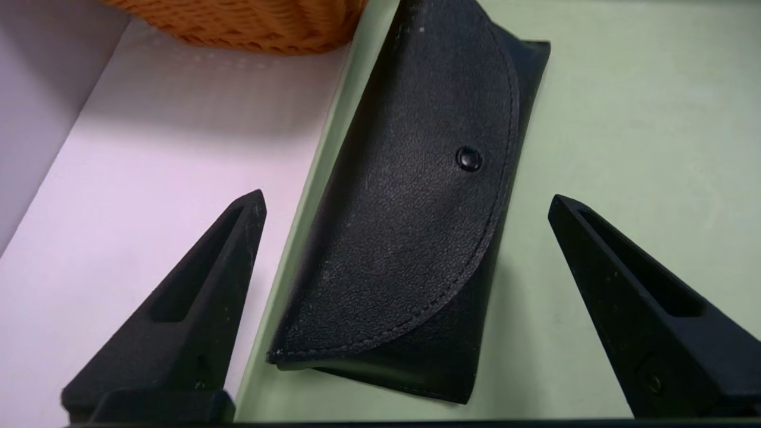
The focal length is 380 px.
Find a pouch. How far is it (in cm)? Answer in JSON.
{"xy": [416, 226], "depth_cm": 13.4}
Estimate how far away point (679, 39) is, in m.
0.177
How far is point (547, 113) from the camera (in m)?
0.177
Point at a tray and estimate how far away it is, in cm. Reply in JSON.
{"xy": [624, 119], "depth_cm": 16.9}
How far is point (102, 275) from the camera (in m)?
0.194
